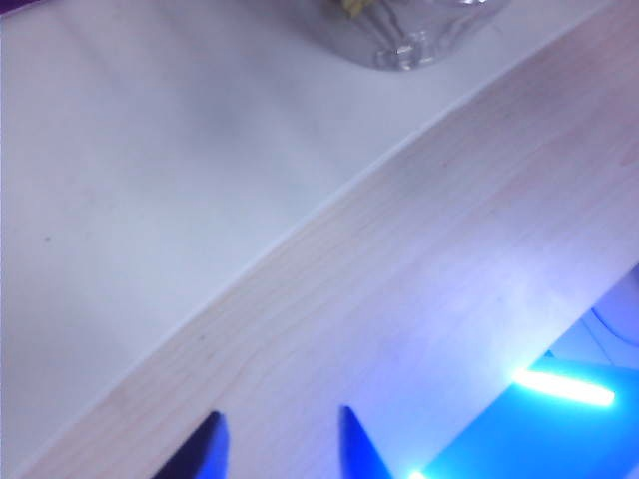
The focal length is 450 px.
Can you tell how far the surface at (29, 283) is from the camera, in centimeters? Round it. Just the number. 18
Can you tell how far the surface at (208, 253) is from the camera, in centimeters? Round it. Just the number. 19
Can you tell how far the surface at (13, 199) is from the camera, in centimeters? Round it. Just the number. 17
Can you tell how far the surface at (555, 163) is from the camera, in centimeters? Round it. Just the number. 29
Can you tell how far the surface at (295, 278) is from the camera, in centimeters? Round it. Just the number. 25
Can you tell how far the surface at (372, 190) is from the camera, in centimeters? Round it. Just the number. 26
